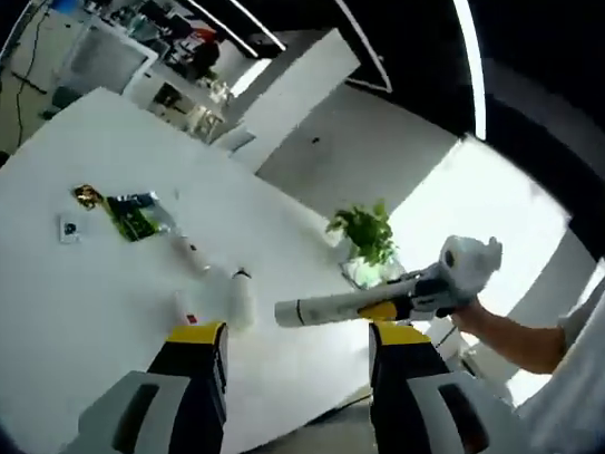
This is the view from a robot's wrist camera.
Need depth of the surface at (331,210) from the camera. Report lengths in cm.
301.8 cm
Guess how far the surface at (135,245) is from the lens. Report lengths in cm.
34.2 cm
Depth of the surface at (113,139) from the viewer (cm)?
47.5 cm
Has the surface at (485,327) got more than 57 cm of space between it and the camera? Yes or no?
no
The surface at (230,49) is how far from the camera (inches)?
175.3 in
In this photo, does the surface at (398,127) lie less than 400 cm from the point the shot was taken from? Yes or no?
yes
